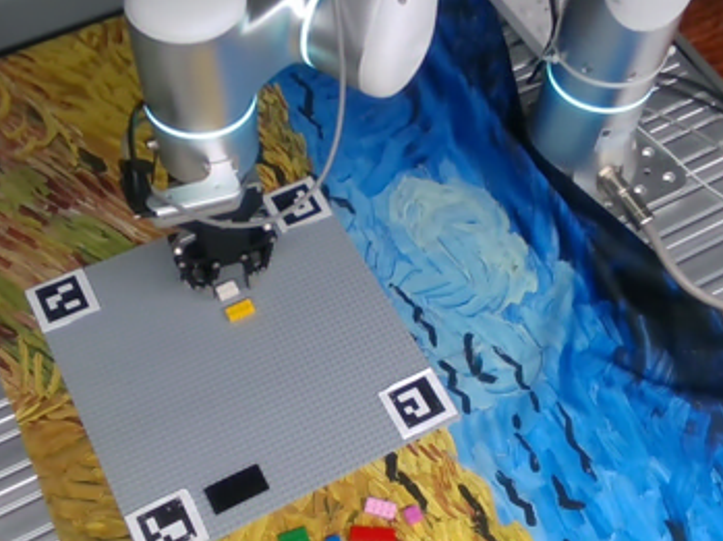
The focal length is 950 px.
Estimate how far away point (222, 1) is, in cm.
72.8
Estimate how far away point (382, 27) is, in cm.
78.2
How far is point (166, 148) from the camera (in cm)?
86.8
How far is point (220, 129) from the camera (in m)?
0.837
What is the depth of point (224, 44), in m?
0.761
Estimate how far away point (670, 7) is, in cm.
95.2
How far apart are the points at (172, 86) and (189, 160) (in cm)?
9.5
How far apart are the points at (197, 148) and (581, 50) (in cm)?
44.4
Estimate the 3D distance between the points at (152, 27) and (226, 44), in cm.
6.0
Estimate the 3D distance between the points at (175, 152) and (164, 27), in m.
0.154
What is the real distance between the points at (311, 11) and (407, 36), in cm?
8.4
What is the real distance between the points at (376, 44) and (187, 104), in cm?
16.5
